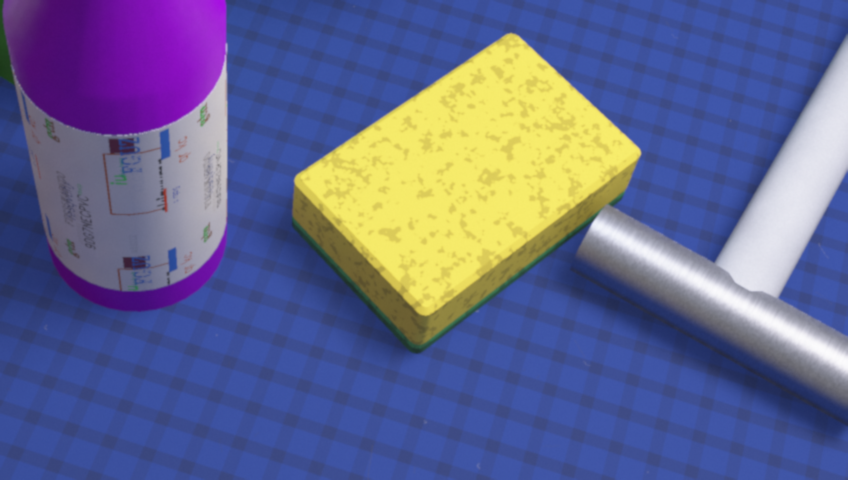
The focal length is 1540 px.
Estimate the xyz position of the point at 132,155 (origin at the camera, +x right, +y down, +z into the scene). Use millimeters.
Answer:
(-84, -24, 445)

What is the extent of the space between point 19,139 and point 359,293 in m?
0.14

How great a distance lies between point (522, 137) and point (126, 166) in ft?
0.50

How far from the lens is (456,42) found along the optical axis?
1.971 ft

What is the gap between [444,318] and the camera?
52.0cm

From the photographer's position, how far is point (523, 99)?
0.55m

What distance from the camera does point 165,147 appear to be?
17.62 inches

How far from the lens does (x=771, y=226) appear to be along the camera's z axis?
542 mm

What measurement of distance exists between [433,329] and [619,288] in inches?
2.67

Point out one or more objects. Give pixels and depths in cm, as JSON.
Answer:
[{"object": "sponge", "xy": [462, 190], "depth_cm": 52.9}]

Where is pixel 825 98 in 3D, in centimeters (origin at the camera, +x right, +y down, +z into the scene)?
(15.0, -5.3, 57.7)

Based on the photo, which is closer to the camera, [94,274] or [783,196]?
[94,274]

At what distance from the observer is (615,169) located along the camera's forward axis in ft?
1.77

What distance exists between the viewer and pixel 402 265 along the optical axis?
20.13 inches

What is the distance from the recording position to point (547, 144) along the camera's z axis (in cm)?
54.2

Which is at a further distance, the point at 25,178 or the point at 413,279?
the point at 25,178

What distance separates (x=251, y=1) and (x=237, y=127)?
60 mm

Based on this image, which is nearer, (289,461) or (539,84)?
(289,461)
